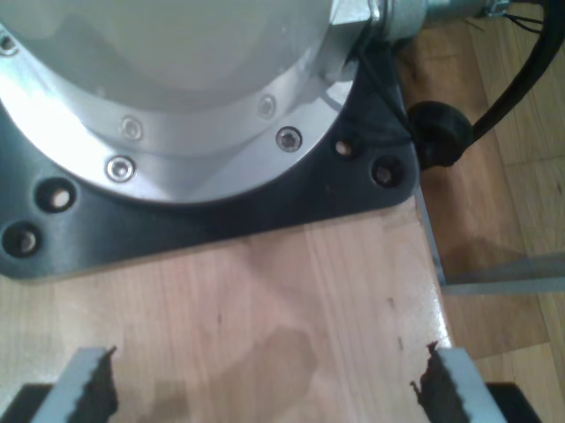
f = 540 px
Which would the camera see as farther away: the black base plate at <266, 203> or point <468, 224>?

Point <468, 224> is the farther one.

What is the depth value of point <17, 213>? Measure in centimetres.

Roughly 17.1 cm.

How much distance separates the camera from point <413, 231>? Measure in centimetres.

Somewhere near 18.9 cm.

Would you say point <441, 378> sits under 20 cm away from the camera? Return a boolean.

True

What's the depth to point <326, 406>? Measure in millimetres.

I'd say 178 mm.

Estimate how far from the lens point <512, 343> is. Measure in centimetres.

Estimated at 100.8 cm.

